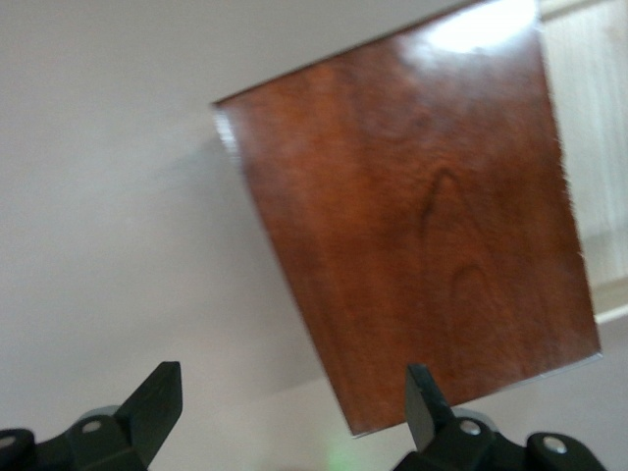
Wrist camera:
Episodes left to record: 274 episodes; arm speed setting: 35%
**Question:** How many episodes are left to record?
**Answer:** 274 episodes

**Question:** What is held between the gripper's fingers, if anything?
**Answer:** Nothing between the fingers

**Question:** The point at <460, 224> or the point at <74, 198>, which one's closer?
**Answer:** point at <460, 224>

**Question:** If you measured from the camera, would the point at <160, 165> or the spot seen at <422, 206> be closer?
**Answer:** spot seen at <422, 206>

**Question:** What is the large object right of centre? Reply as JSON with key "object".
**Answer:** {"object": "glossy reddish-brown wooden panel"}

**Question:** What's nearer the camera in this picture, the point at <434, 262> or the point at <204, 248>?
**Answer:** point at <434, 262>

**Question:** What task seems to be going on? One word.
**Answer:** Manipulation

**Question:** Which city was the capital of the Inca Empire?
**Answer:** Cusco was the capital of the Inca Empire.

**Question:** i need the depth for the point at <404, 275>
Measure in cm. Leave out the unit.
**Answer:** 34.0

